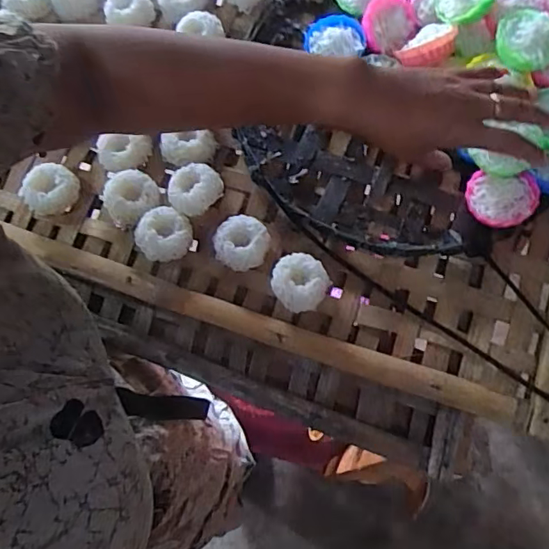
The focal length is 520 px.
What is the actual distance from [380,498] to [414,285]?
1073 millimetres

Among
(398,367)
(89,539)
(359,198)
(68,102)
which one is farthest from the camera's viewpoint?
(359,198)

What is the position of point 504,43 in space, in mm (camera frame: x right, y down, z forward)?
(208, -208, 465)

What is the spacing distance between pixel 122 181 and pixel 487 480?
4.156 ft

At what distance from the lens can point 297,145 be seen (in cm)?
52.7

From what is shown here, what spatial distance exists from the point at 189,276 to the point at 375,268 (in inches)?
7.11

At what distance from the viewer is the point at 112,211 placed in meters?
0.503

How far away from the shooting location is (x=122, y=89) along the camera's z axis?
1.192ft

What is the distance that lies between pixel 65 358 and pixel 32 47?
7.85 inches

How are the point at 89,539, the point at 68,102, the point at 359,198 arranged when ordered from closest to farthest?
the point at 89,539, the point at 68,102, the point at 359,198

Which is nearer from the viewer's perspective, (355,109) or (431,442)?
(355,109)

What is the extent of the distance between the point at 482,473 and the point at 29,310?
4.382 feet

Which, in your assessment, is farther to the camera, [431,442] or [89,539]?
[431,442]

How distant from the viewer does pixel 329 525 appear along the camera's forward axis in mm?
1354

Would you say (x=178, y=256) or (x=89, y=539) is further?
(x=178, y=256)

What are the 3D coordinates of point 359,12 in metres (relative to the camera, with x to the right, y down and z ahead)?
(0.090, -0.275, 0.541)

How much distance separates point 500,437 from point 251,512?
0.720 m

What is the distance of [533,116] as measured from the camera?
0.431 m

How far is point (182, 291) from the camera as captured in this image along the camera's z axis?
489 mm

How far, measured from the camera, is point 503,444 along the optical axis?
1.431 metres

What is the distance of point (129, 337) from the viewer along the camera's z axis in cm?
49.5

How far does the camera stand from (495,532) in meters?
1.287

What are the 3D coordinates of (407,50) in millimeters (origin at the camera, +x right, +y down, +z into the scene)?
(129, -217, 499)
